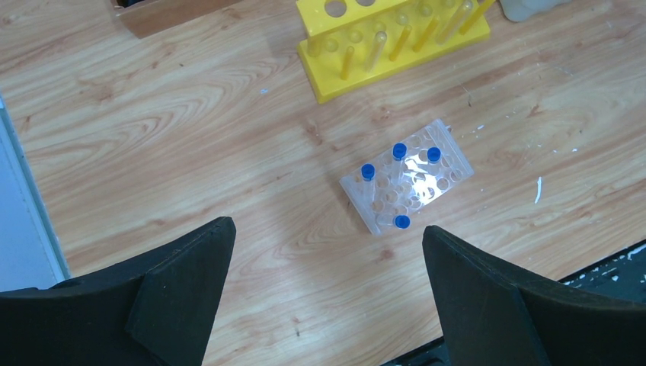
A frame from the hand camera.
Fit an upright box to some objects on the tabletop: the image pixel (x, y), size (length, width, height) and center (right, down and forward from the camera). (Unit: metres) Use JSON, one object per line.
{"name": "translucent plastic container", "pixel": [391, 187], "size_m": [0.134, 0.077, 0.082], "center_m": [0.095, -0.006, 0.358]}

